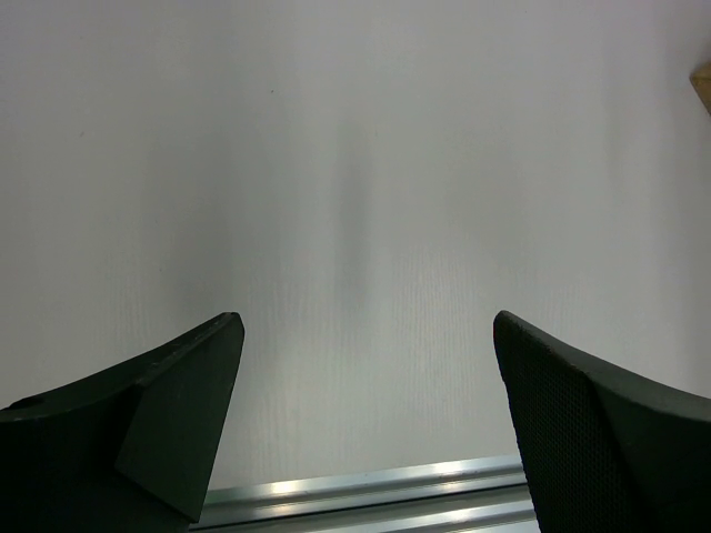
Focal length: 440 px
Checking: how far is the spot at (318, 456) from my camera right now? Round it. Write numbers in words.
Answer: Thirty-four centimetres.
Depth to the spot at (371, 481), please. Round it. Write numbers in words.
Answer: Thirty-five centimetres.
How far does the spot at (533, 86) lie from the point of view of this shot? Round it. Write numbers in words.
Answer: Thirty-eight centimetres.
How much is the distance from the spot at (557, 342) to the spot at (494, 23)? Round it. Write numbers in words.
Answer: Thirty-five centimetres.
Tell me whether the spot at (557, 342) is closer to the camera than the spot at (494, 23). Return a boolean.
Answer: True
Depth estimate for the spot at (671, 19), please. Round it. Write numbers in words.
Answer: Forty-one centimetres.
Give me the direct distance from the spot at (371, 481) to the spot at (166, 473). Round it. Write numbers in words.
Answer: Twenty-eight centimetres.
